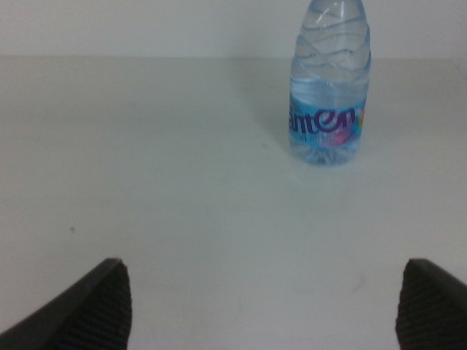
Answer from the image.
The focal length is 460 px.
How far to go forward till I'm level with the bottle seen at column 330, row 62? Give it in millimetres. 260 mm
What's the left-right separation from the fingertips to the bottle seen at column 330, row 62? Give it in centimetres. 6.1 cm to the right
